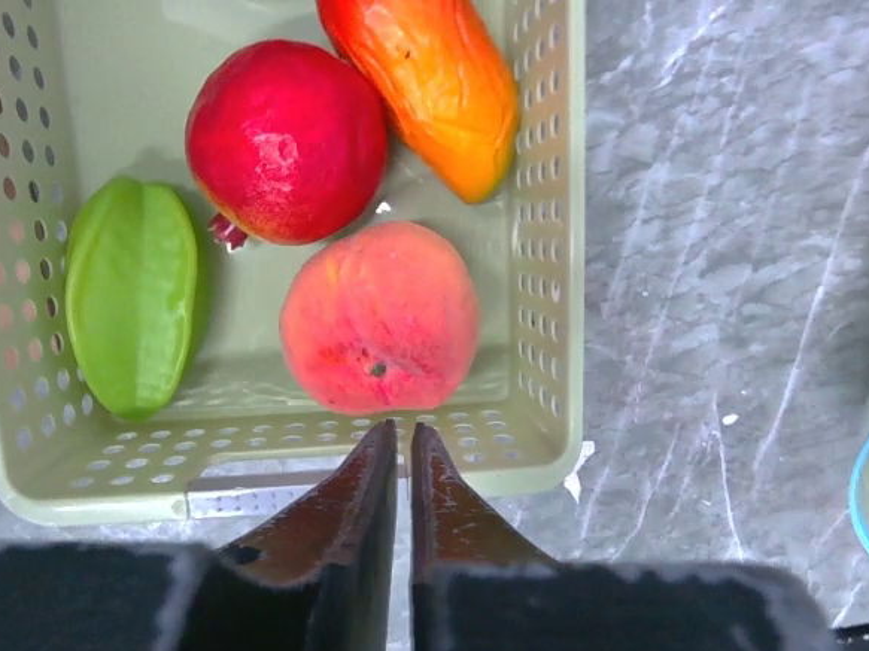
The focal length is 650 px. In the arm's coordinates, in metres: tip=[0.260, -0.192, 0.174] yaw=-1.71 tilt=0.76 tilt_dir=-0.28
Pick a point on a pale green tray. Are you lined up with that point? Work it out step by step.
Pale green tray: pixel (58, 81)
Spot straight below the gripper: (383, 373)
Offset right in the picture ≈ -0.132 m
Offset up in the picture ≈ 0.117 m
Picture right, in the arm's axes = (cos(yaw), sin(yaw)) = (cos(-1.71), sin(-1.71)) = (-0.139, -0.990)
Picture up, in the arm's axes = (-sin(yaw), cos(yaw)) = (0.990, -0.139)
Move = offset right × picture right + offset up × picture up = -0.132 × (-0.139, -0.990) + 0.117 × (0.990, -0.139) = (0.134, 0.114) m
New position = tip + move = (0.260, -0.192) + (0.134, 0.114) = (0.394, -0.078) m
Length of the move = √(0.134² + 0.114²) = 0.176 m
Lined up (within 0.02 m)? 0.176 ≥ 0.02, so no
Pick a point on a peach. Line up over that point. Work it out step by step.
Peach: pixel (379, 312)
Spot straight below the gripper: (383, 373)
Offset right in the picture ≈ -0.002 m
Offset up in the picture ≈ 0.023 m
Picture right, in the arm's axes = (cos(yaw), sin(yaw)) = (cos(-1.71), sin(-1.71)) = (-0.139, -0.990)
Picture up, in the arm's axes = (-sin(yaw), cos(yaw)) = (0.990, -0.139)
Move = offset right × picture right + offset up × picture up = -0.002 × (-0.139, -0.990) + 0.023 × (0.990, -0.139) = (0.023, -0.001) m
New position = tip + move = (0.260, -0.192) + (0.023, -0.001) = (0.283, -0.193) m
Length of the move = √(0.023² + (-0.001)²) = 0.023 m
Lined up before moving (within 0.02 m)? 0.023 ≥ 0.02, so no
